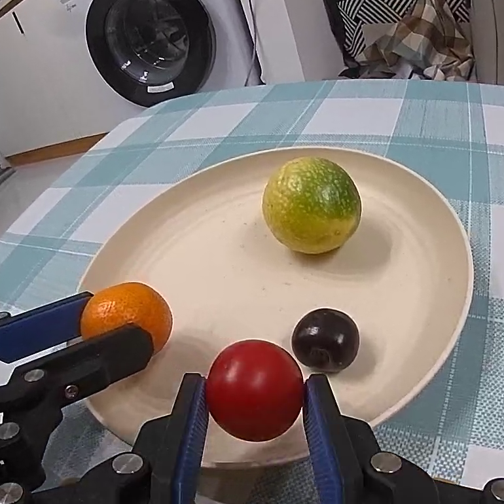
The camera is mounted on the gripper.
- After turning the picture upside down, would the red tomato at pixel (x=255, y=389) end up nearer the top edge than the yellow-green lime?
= yes
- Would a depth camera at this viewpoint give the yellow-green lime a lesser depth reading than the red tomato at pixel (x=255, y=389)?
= no
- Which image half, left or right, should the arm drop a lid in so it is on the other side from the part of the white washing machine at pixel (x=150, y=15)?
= right
